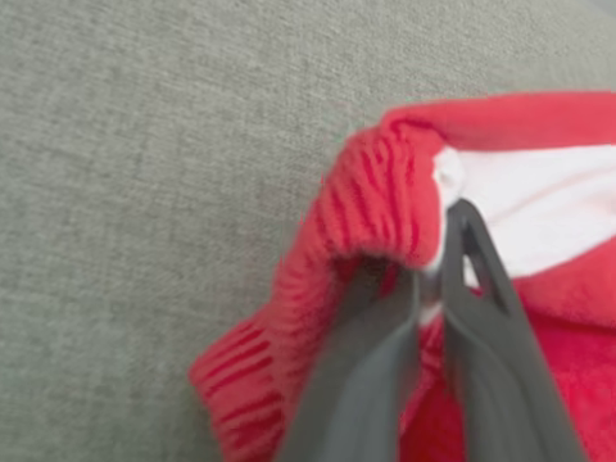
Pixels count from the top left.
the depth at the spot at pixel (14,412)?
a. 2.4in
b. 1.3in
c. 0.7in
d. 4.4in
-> d.
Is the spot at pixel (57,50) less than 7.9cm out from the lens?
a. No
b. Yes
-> a.
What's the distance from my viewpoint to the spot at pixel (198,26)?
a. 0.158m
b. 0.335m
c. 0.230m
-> a.
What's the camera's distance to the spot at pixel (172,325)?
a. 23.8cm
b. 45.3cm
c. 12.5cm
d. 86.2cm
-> c.
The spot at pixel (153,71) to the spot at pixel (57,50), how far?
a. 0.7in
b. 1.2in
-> a.
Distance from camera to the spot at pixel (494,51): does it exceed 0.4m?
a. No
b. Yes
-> a.
